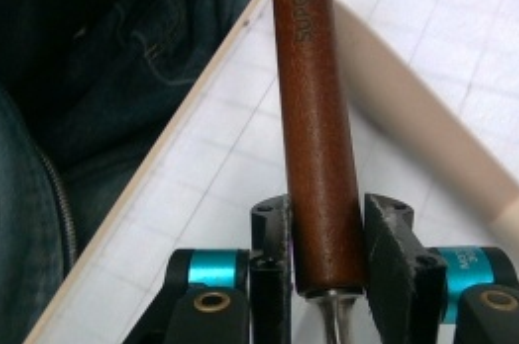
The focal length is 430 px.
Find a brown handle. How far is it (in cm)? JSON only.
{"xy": [327, 240], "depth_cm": 8.8}
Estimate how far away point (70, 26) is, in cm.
24.0
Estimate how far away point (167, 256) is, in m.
0.146
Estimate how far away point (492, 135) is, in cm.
15.0
